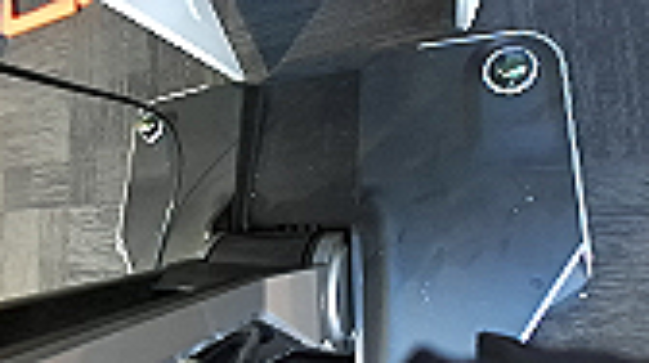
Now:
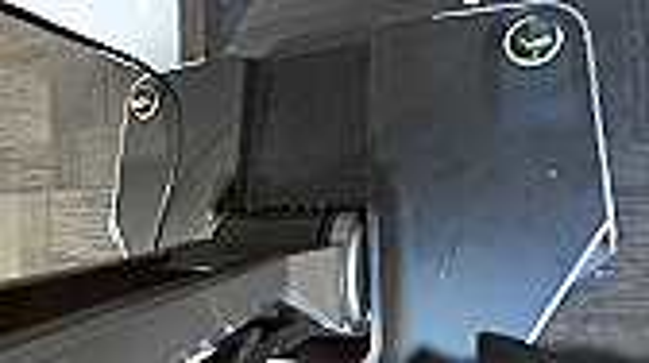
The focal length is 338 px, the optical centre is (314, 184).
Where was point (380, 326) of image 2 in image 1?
[363, 345]
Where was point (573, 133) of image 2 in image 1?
[550, 158]
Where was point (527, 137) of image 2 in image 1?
[505, 161]
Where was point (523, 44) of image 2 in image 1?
[500, 74]
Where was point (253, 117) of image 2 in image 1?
[250, 141]
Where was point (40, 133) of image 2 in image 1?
[60, 151]
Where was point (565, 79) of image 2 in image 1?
[542, 106]
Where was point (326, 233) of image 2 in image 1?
[310, 253]
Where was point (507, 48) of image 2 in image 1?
[486, 76]
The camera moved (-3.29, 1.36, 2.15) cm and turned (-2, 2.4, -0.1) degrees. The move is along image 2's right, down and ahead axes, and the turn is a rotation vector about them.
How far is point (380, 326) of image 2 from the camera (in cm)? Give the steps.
Match in image 1: (363, 345)
Lens distortion: small
Without the rotation = (363, 345) rotated by (2, -2.4, 0.1) degrees = (348, 330)
Disparity in x = 348 - 380 = -32 px
Pixels from centre = 348 - 314 = 34 px
Depth = (focal length * move right - pixels from centre * move ahead) / disparity = (338 * (-3.29) - 34 * 2.15) / (-32) = (-1112.02 - 73.1) / (-32) = -1185.12 / (-32) = 37.0 cm
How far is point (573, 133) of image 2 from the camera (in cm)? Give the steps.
Match in image 1: (550, 158)
Lens distortion: small
Without the rotation = (550, 158) rotated by (2, -2.4, 0.1) degrees = (530, 147)
Disparity in x = 530 - 573 = -43 px
Pixels from centre = 530 - 314 = 216 px
Depth = (focal length * move right - pixels from centre * move ahead) / disparity = (338 * (-3.29) - 216 * 2.15) / (-43) = (-1112.02 - 464.4) / (-43) = -1576.42 / (-43) = 36.7 cm
